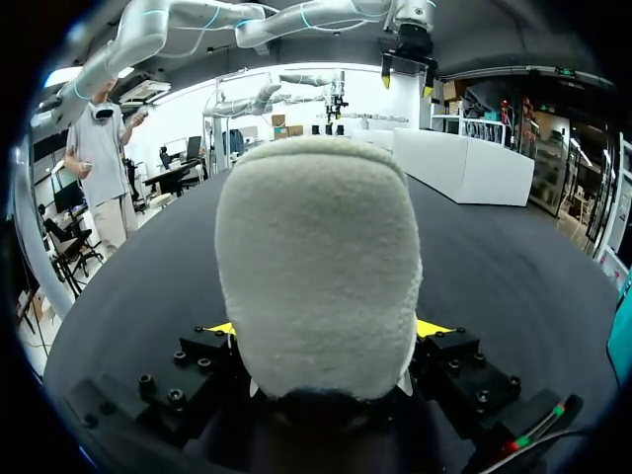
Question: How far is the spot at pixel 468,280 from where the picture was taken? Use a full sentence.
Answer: The spot at pixel 468,280 is at a depth of 174 mm.

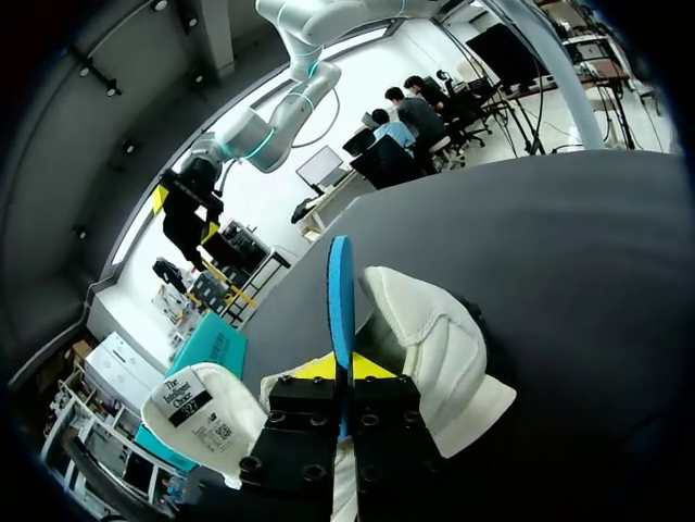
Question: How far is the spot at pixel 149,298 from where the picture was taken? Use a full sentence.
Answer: The spot at pixel 149,298 is at a depth of 2584 mm.

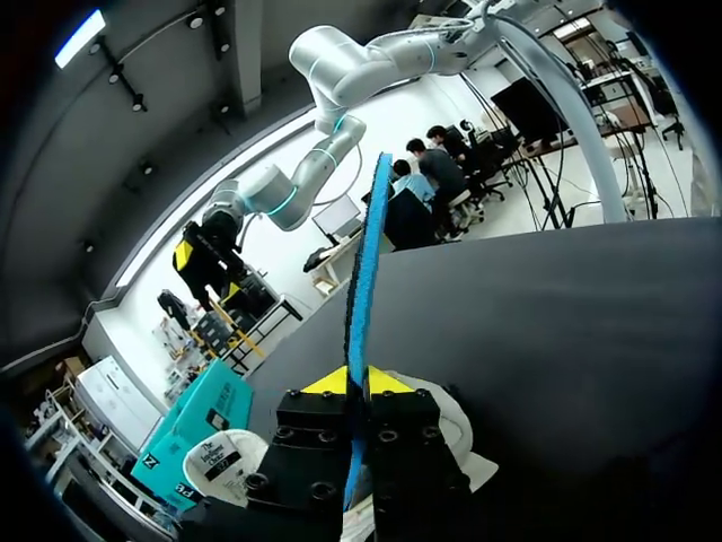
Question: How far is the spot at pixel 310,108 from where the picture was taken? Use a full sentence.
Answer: The spot at pixel 310,108 is at a depth of 2791 mm.

